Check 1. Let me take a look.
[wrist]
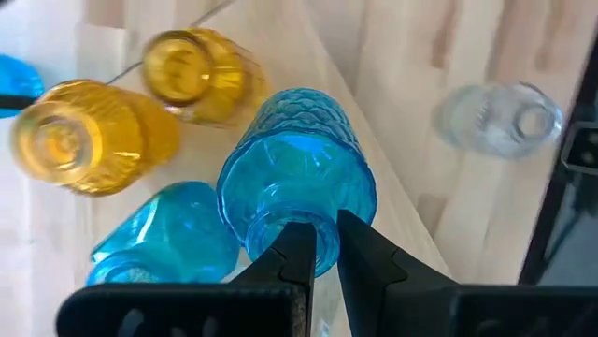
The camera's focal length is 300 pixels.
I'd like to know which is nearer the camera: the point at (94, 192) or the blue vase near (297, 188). It's the blue vase near (297, 188).
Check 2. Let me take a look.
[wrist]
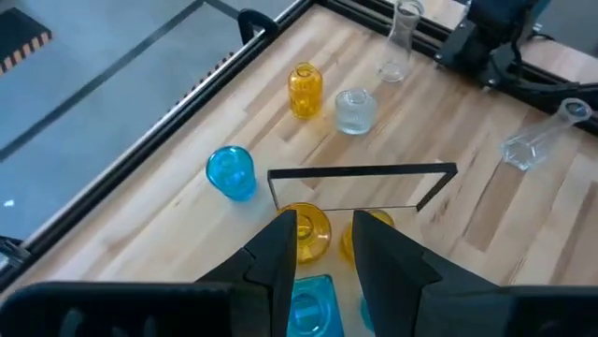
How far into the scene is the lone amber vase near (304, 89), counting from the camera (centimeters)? 50.2 centimetres from the camera.
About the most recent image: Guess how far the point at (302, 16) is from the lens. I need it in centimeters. Roughly 68.3 centimetres.
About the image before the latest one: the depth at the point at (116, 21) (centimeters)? It's 28.2 centimetres away.
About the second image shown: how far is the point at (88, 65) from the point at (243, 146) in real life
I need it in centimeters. Roughly 185.4 centimetres.
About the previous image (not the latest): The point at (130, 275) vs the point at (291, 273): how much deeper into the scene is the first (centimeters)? The point at (130, 275) sits 8.7 centimetres further back.
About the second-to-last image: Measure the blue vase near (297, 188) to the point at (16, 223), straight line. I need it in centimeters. Somewhere around 37.2 centimetres.
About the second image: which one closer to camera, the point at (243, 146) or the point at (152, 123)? The point at (243, 146) is closer to the camera.
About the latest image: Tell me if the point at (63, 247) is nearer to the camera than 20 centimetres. No
